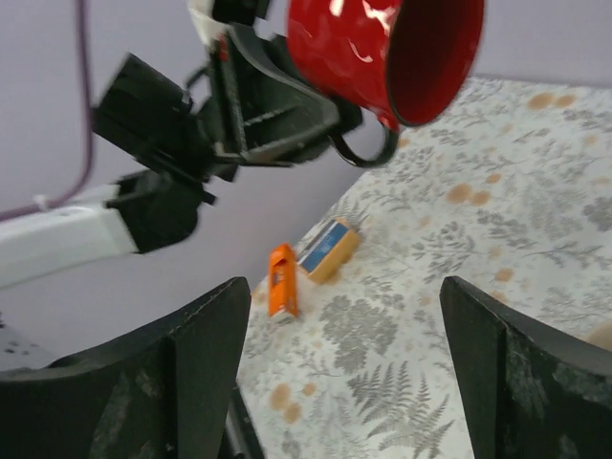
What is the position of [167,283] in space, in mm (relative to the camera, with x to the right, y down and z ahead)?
(-262, 104, 818)

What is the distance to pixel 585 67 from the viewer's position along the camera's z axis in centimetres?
55.8

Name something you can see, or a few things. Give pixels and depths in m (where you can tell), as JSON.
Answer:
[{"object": "mug", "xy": [382, 53], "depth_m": 0.191}, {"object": "handle", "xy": [359, 148]}]

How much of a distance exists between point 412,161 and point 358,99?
55.1cm

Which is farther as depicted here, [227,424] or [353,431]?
[227,424]

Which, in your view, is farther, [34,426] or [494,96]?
[494,96]

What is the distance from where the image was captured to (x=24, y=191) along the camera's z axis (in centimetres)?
67.6

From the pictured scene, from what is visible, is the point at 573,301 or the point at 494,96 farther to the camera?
the point at 494,96

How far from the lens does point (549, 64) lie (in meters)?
0.61

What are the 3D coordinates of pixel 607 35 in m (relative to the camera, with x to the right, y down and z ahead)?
(0.389, -0.251, 0.495)

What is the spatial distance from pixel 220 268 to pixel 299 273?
0.18 m

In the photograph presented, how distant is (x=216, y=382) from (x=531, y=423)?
0.258 ft

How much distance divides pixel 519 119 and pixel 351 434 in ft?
1.74

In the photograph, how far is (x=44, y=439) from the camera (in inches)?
2.26

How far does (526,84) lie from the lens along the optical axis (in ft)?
2.20

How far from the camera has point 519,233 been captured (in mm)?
502

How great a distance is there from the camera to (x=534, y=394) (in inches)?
2.80

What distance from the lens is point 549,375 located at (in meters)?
0.07
